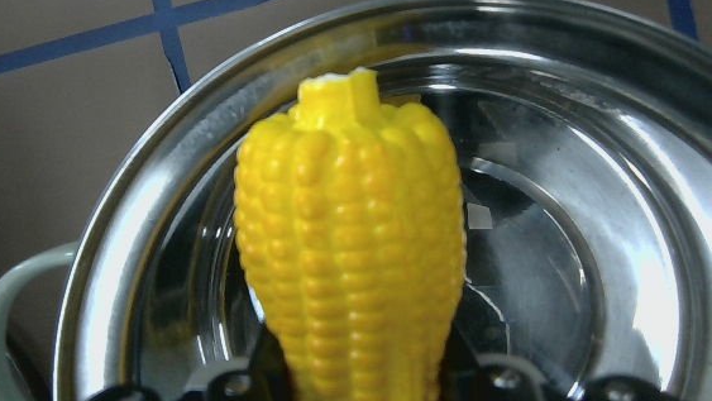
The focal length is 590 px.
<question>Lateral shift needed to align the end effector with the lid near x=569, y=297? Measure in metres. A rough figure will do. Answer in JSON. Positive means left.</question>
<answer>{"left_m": -0.10}</answer>
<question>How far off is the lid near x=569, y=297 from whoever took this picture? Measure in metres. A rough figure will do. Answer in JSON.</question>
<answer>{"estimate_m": 0.24}</answer>
